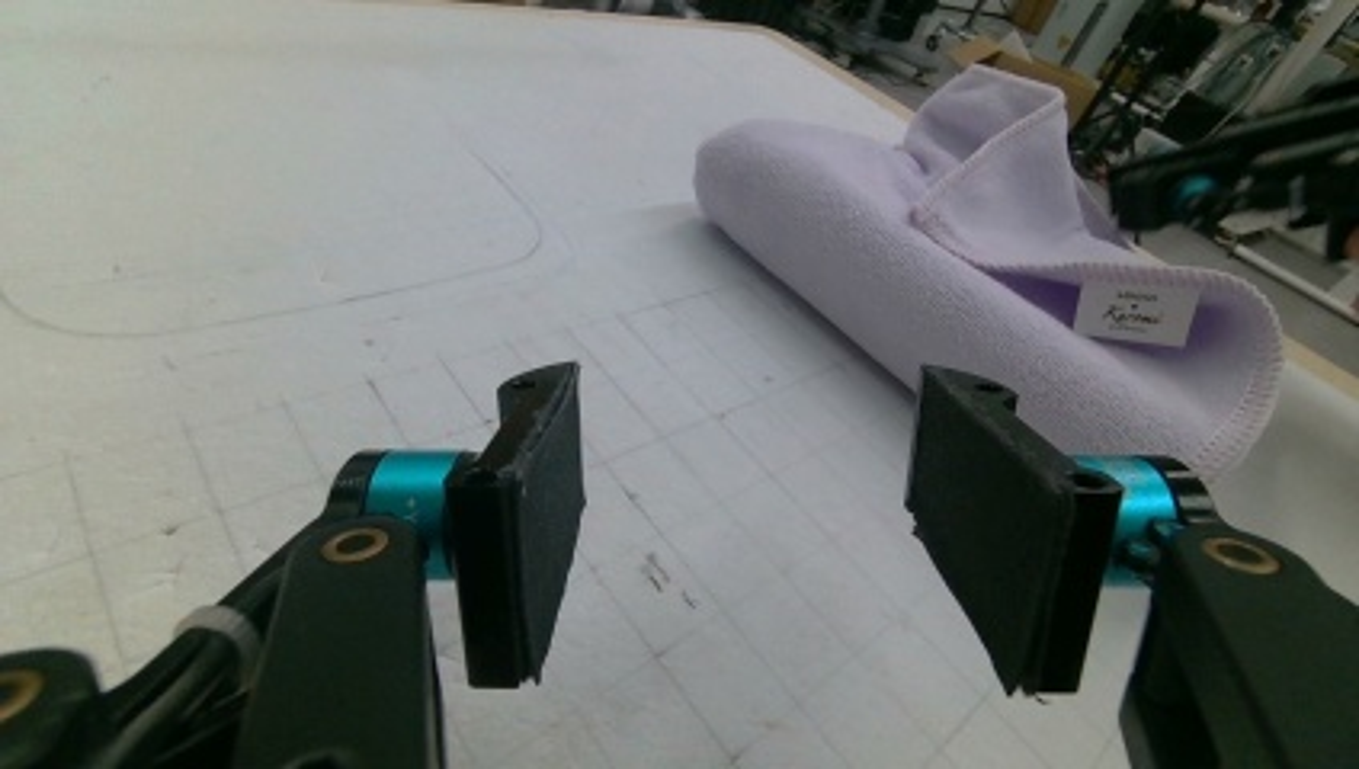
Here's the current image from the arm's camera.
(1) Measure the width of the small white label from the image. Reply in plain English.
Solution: Edge to edge, the small white label spans 0.6 inches.
